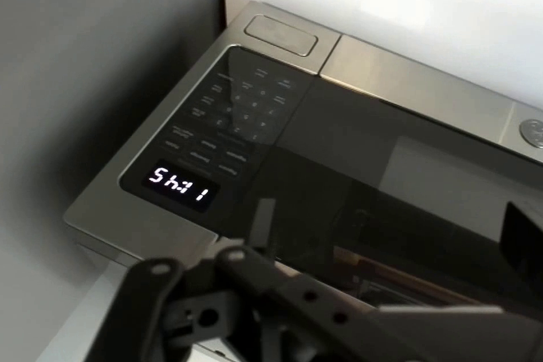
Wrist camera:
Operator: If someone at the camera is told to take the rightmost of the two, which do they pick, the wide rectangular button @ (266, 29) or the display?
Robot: The wide rectangular button
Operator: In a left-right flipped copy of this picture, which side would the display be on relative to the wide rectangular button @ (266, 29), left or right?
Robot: Right
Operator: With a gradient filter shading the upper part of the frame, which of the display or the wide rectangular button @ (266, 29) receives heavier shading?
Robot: The wide rectangular button
